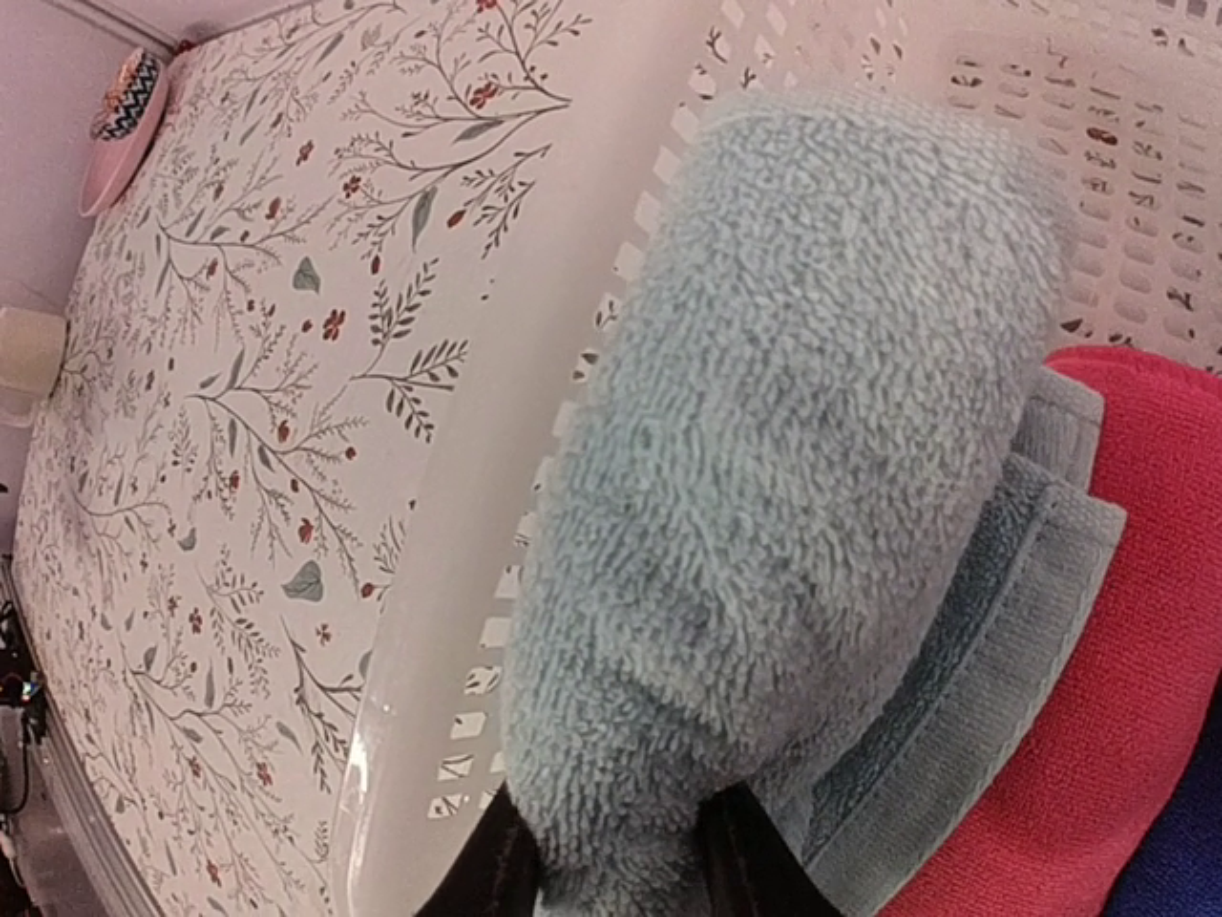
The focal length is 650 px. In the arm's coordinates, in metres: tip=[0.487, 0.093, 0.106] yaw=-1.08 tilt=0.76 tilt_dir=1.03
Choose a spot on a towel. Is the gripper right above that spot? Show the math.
Towel: pixel (778, 469)
Spot straight below the gripper: (622, 787)
Error right in the picture ≈ 0.030 m
Error up in the picture ≈ 0.045 m
Picture right, in the arm's axes = (cos(yaw), sin(yaw)) = (cos(-1.08), sin(-1.08)) = (0.471, -0.882)
Picture up, in the arm's axes = (-sin(yaw), cos(yaw)) = (0.882, 0.471)
Move = error right × picture right + error up × picture up = 0.030 × (0.471, -0.882) + 0.045 × (0.882, 0.471) = (0.054, -0.005) m
New position = tip + move = (0.487, 0.093) + (0.054, -0.005) = (0.541, 0.088) m
Distance to move = √(0.054² + (-0.005)²) = 0.054 m
Lined up (within 0.02 m)? 0.054 ≥ 0.02, so no
